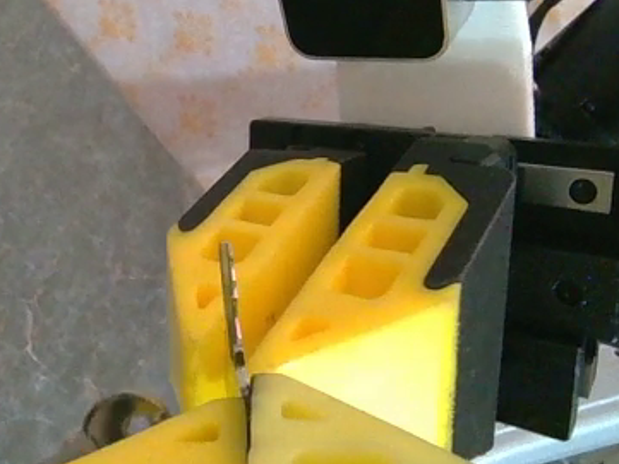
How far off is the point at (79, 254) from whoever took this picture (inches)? 21.0 in.
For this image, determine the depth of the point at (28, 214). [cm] 51.1 cm.
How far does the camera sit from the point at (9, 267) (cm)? 46.9 cm.
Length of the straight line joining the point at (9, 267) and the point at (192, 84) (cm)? 34.9 cm.
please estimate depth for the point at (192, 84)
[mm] 747 mm.
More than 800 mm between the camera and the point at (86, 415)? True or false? False.
